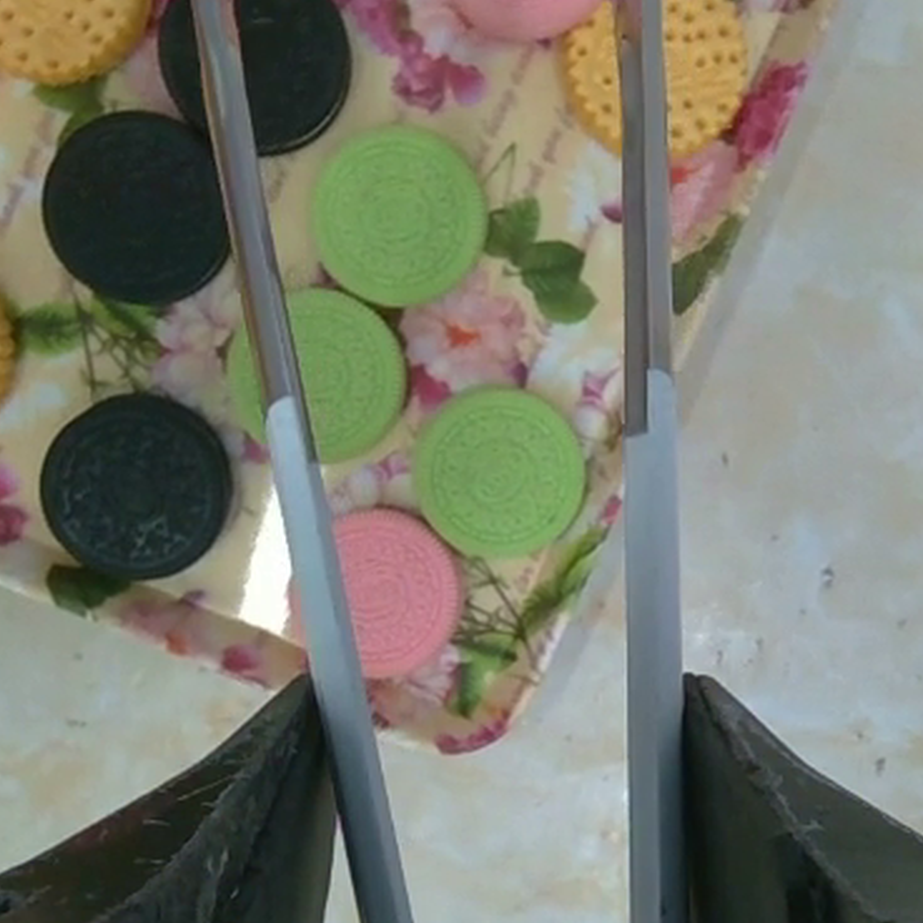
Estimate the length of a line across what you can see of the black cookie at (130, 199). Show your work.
True size ≈ 4.6 cm
Edge pixels: (115, 113), (150, 305)
Apparent size = √((150 − 115)² + (305 − 113)²) = 195 px
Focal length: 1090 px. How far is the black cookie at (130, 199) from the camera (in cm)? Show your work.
Depth = focal length × true size / apparent size = 1090 × 4.6 / 195 = 25.7 cm
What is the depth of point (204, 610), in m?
0.286
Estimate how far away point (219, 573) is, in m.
0.286
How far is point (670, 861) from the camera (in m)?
0.133
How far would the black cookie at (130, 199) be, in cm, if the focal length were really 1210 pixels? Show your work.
Depth = focal length × true size / apparent size = 1210 × 4.6 / 195 = 28.5 cm
